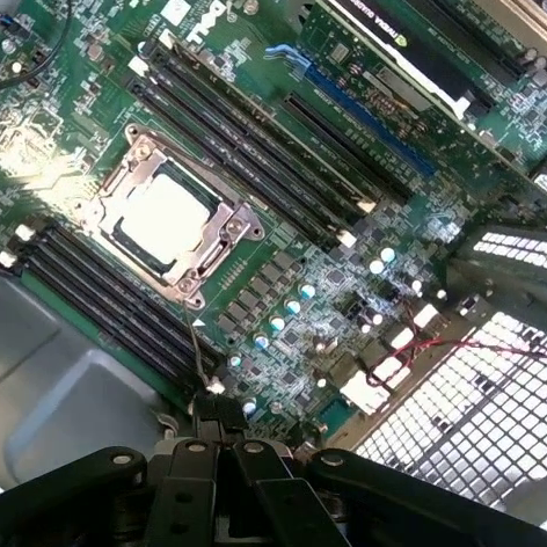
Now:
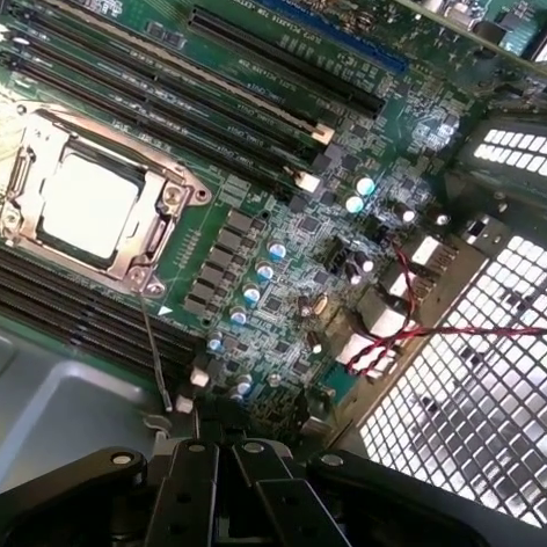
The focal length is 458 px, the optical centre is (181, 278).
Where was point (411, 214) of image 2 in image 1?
[419, 285]
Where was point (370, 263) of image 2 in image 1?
[380, 317]
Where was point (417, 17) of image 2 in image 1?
[461, 132]
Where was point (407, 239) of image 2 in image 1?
[410, 305]
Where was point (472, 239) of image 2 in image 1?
[464, 311]
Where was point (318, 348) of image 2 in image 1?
[322, 382]
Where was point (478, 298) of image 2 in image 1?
[464, 355]
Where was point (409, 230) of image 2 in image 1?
[413, 299]
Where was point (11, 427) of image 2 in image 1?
[54, 383]
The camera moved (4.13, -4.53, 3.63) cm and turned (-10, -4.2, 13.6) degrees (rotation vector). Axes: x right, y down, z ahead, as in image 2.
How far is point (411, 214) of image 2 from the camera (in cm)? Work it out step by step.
Match in image 1: (419, 285)
Lens distortion: small
Corrected for the turn = (419, 285) rotated by (10, 4.2, -13.6) degrees = (454, 139)
Shift in y = 139 - 214 = -75 px
Pixels from centre = 139 - 278 = -139 px
Depth = (focal length × move down - pixels from centre × move ahead) / shift = (458 × (-4.53) - (-139) × 3.63) / (-75) = (-2074.74 - (-504.57)) / (-75) = -1570.17 / (-75) = 20.9 cm
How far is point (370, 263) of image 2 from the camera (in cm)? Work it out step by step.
Match in image 1: (380, 317)
Lens distortion: small
Corrected for the turn = (380, 317) rotated by (10, 4.2, -13.6) degrees = (417, 183)
Shift in y = 183 - 263 = -80 px
Pixels from centre = 183 - 278 = -95 px
Depth = (focal length × move down - pixels from centre × move ahead) / shift = (458 × (-4.53) - (-95) × 3.63) / (-80) = (-2074.74 - (-344.85)) / (-80) = -1729.89 / (-80) = 21.6 cm
